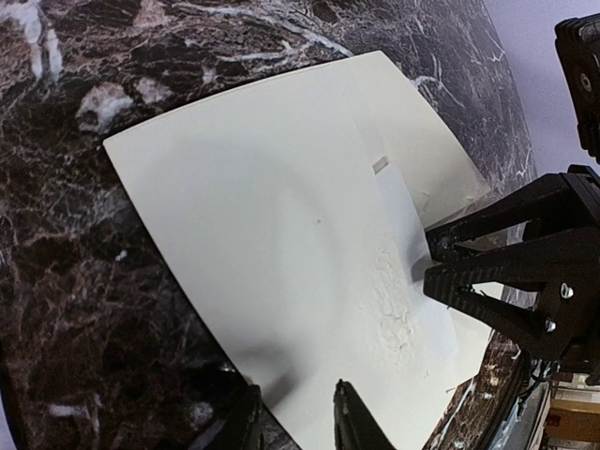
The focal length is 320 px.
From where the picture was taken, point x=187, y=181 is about 87 mm away.
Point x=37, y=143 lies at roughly 61 mm from the camera.
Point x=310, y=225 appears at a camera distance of 111 mm.
